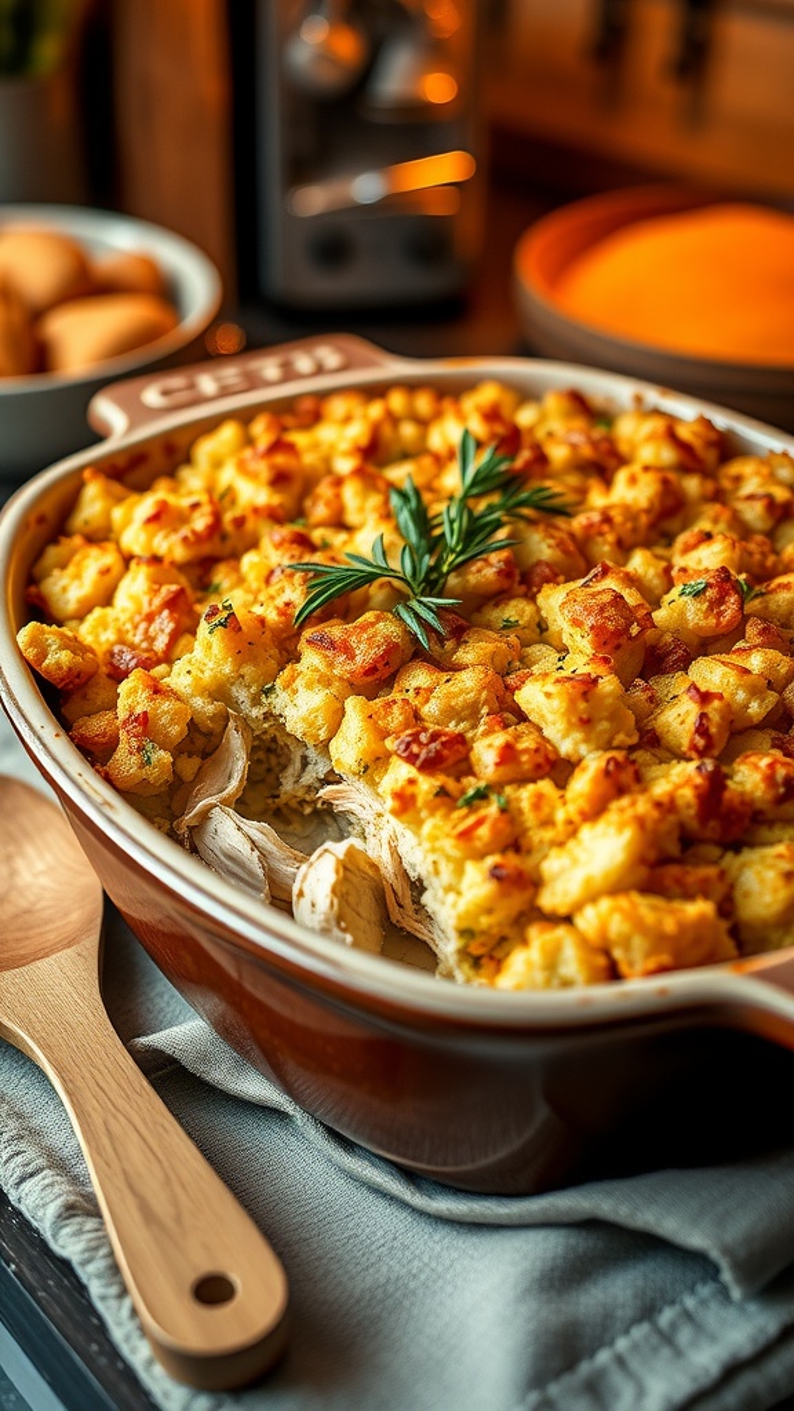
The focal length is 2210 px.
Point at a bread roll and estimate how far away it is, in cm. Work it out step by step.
Location: (102, 328)
Opposite edges: (42, 343), (174, 309)
Size in the image = sqrt((174 - 42)^2 + (343 - 309)^2) = 136 px
True size ≈ 6.0 cm
Distance = focal length * true size / size in the image = 2210 * 6.0 / 136 = 97.5 cm
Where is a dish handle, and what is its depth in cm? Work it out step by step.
Location: (229, 378)
Opposite edges: (88, 412), (404, 358)
Size in the image = sqrt((404 - 88)^2 + (412 - 358)^2) = 321 px
True size ≈ 12.3 cm
Distance = focal length * true size / size in the image = 2210 * 12.3 / 321 = 84.7 cm
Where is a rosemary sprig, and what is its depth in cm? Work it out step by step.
Location: (434, 540)
Opposite edges: (295, 626), (547, 487)
Size in the image = sqrt((547 - 295)^2 + (626 - 487)^2) = 288 px
True size ≈ 9.5 cm
Distance = focal length * true size / size in the image = 2210 * 9.5 / 288 = 72.9 cm
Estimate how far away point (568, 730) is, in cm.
65.4
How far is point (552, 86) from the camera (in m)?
1.277
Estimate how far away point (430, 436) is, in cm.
81.0
